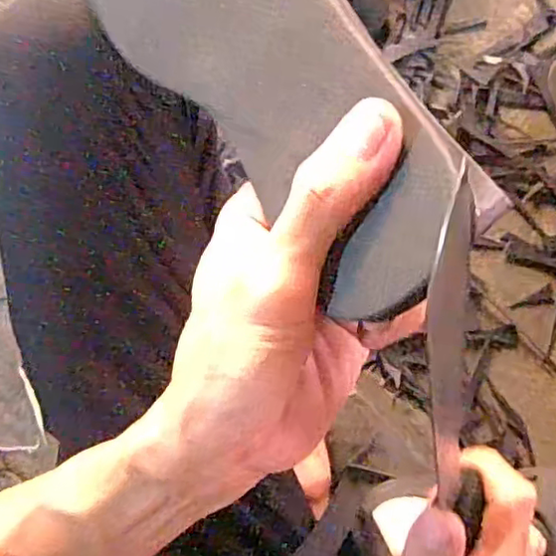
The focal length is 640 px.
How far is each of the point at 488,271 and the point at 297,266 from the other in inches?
19.58

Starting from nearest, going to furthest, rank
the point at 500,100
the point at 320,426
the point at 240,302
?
1. the point at 240,302
2. the point at 320,426
3. the point at 500,100

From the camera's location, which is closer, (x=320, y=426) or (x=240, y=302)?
(x=240, y=302)

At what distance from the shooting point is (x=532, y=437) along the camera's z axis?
65.8cm

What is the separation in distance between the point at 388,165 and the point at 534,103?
0.520 m

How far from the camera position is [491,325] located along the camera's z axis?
26.20 inches

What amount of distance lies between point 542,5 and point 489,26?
53 mm

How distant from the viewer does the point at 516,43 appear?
2.125 ft

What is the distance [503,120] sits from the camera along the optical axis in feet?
2.141

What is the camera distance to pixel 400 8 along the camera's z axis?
0.639 metres

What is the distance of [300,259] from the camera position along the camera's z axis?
0.205 m

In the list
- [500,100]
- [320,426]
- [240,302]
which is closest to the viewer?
[240,302]

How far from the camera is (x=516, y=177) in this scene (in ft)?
2.138

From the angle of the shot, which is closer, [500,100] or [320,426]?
[320,426]

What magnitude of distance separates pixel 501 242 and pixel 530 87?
0.156m

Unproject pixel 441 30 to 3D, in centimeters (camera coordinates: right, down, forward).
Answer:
(16.2, -24.8, 65.3)

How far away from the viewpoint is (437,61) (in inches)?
25.76

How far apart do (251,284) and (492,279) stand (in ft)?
1.640

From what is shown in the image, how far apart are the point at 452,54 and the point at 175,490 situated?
1.804 feet

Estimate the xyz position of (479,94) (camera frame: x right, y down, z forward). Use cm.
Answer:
(20.0, -18.3, 65.2)

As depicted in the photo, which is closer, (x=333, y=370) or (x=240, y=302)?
(x=240, y=302)

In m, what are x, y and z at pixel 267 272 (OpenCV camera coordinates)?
(-0.004, -0.002, 0.207)

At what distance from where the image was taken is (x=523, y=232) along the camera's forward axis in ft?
2.140
